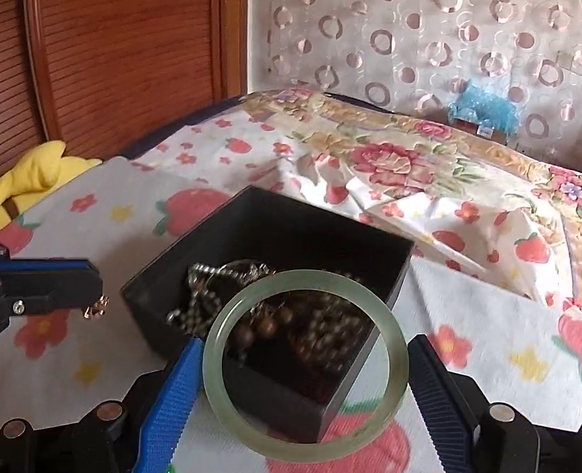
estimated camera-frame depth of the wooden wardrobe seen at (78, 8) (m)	0.650
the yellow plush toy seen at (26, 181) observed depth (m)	0.507
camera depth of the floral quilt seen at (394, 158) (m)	1.043
